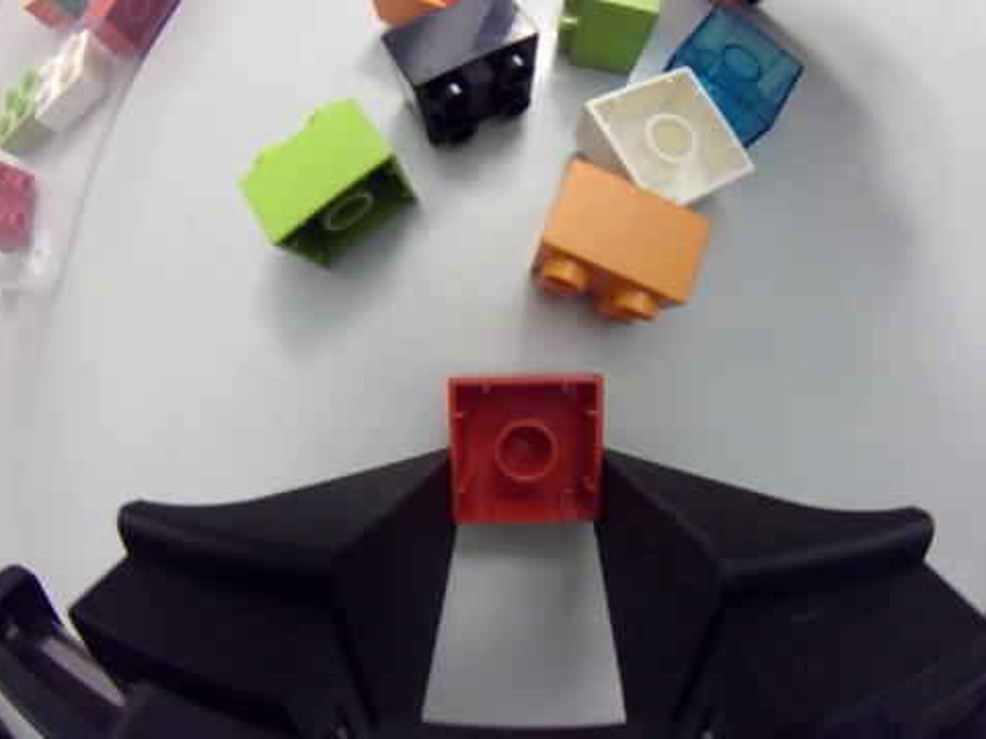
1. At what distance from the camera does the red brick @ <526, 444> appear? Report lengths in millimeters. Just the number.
90
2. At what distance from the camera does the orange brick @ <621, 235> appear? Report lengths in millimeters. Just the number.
87
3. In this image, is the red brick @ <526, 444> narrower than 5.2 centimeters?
Yes
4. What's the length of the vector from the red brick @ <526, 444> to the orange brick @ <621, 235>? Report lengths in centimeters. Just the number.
4.5
